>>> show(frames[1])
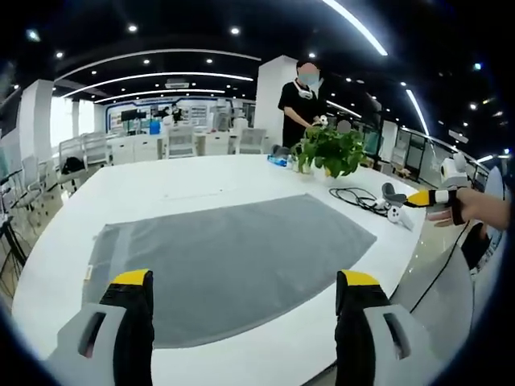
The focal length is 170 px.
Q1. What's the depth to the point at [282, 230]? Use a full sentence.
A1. The camera sees the point at [282, 230] at a depth of 43.2 cm.

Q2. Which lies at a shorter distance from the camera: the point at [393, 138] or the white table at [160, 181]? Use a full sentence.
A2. Between the point at [393, 138] and the white table at [160, 181], the one closer to the camera is the white table at [160, 181].

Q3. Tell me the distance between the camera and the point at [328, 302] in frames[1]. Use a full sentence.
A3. The distance between the lens and the point at [328, 302] in frames[1] is 23.4 cm.

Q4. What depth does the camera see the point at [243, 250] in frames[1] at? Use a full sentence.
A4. The point at [243, 250] in frames[1] has a depth from the camera of 35.0 cm.

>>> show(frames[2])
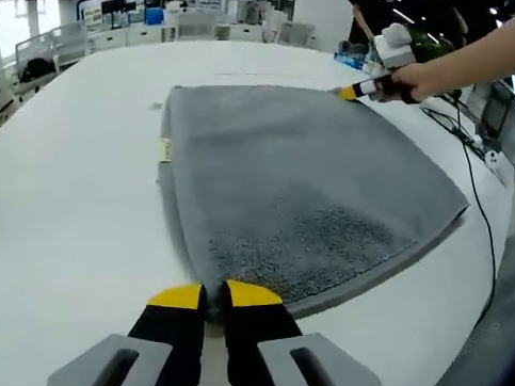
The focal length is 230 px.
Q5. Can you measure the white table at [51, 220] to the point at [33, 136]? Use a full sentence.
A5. The white table at [51, 220] and the point at [33, 136] sit about 19.5 cm from each other.

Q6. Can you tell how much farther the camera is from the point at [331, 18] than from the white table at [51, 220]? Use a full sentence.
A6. How much farther the point at [331, 18] is than the white table at [51, 220] from the camera: 213.3 cm.

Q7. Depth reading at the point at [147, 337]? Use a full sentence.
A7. The estimated depth of the point at [147, 337] from the camera is 6.0 cm.

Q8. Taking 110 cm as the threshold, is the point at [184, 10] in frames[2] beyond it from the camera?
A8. yes

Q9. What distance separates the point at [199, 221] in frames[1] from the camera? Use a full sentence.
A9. The point at [199, 221] in frames[1] has a depth from the camera of 42.9 cm.

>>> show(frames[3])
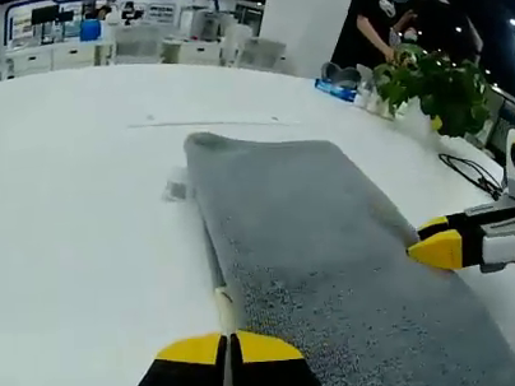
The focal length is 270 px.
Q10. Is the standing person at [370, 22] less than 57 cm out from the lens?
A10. no

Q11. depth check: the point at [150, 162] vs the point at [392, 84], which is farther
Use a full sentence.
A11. Comparing how far the point at [150, 162] and the point at [392, 84] are from the camera, the farther is the point at [392, 84].

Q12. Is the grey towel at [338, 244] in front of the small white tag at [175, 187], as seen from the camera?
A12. yes

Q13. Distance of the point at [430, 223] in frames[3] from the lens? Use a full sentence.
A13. In camera coordinates, the point at [430, 223] in frames[3] has a depth of 22.0 cm.

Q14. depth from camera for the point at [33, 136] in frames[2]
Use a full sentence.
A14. The point at [33, 136] in frames[2] sits 19.6 cm from the camera.

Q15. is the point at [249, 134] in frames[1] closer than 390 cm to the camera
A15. yes

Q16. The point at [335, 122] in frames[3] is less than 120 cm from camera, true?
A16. yes

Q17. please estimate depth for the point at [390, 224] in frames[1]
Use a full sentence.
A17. In camera coordinates, the point at [390, 224] in frames[1] has a depth of 48.1 cm.

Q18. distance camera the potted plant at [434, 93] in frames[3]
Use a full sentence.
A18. The potted plant at [434, 93] in frames[3] lies at roughly 57.3 cm from the camera.

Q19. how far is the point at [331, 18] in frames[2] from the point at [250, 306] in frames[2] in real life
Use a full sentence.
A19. The segment joining the point at [250, 306] in frames[2] and the point at [331, 18] in frames[2] has a length of 337.4 cm.

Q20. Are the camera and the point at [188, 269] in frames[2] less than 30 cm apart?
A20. yes

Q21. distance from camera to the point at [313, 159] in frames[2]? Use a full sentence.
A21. The camera depth at the point at [313, 159] in frames[2] is 21.7 cm.

